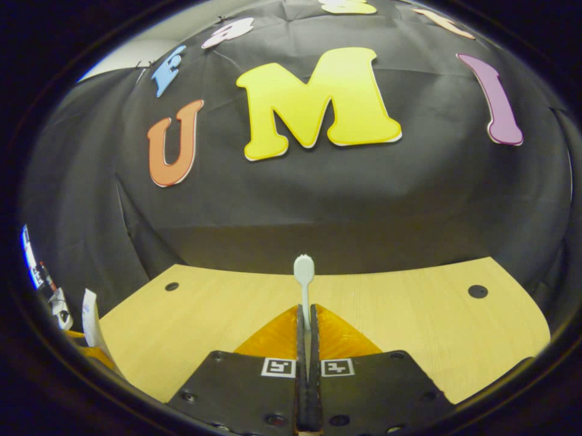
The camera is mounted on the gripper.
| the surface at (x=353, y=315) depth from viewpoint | 302 mm |
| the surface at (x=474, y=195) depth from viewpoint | 294 mm |
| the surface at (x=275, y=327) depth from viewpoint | 103 mm |
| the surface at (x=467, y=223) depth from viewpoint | 319 mm |
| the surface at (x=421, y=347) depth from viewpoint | 180 mm |
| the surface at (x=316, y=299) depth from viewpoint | 373 mm |
